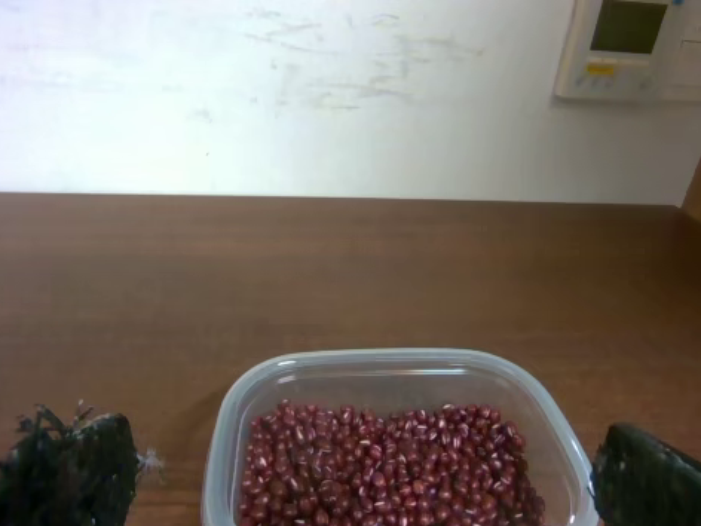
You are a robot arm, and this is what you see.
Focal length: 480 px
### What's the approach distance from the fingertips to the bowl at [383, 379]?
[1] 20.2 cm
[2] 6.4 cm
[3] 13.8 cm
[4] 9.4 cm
3

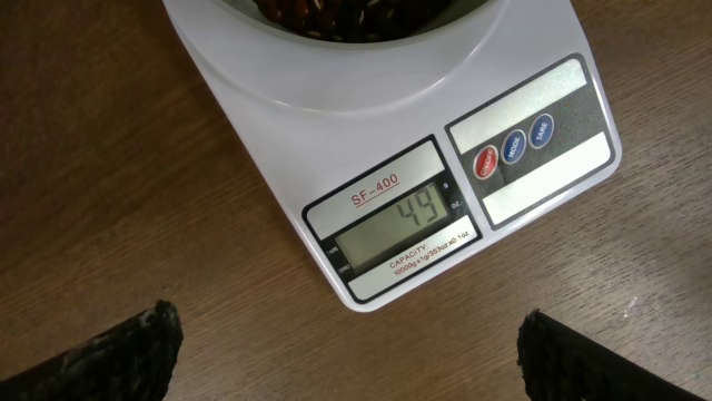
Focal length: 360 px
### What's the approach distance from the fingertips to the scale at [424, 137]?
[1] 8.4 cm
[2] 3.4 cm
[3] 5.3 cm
1

